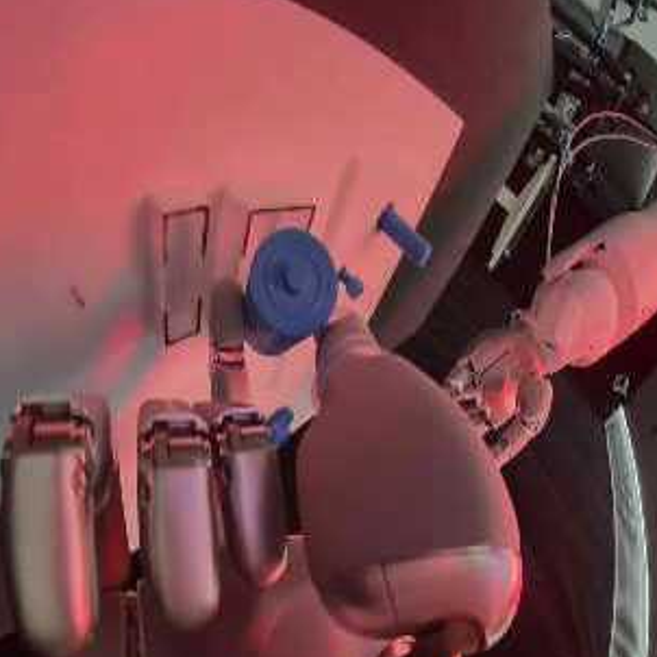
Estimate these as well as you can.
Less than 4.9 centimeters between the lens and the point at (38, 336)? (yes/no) no
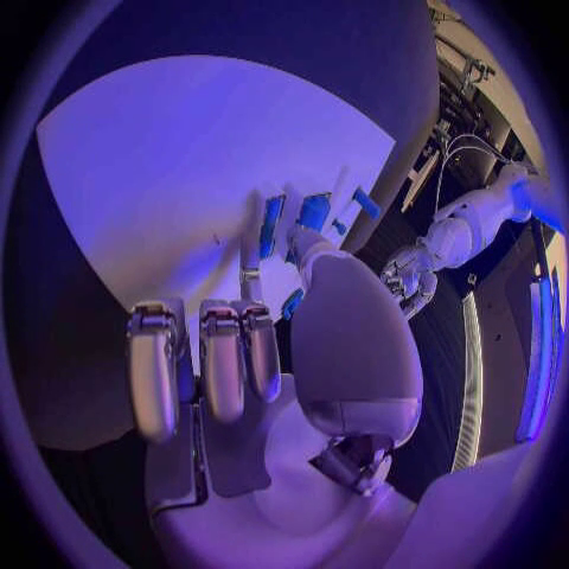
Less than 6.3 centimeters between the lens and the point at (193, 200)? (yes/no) no
